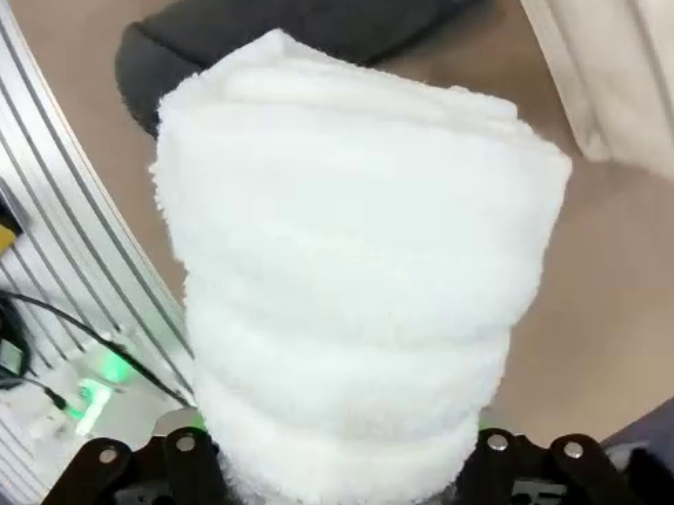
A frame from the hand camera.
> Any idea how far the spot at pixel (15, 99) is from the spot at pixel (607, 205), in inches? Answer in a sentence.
Measured in 3D, the distance from the spot at pixel (15, 99) to the spot at pixel (607, 205) is 22.4 in.
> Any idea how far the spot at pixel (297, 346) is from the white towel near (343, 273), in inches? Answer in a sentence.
Measured in 3D, the distance from the spot at pixel (297, 346) to the white towel near (343, 273) is 0.6 in.
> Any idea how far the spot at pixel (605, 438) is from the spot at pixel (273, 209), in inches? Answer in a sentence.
Measured in 3D, the distance from the spot at pixel (605, 438) to the spot at pixel (273, 209) is 20.0 in.
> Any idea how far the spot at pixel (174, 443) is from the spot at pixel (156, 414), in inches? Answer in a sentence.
Measured in 3D, the distance from the spot at pixel (174, 443) to the spot at pixel (156, 414) is 18.8 in.
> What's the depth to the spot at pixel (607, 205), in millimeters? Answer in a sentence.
From where the picture was taken, the spot at pixel (607, 205) is about 352 mm away.
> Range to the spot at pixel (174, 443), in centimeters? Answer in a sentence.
The camera sees the spot at pixel (174, 443) at a depth of 9.9 cm.
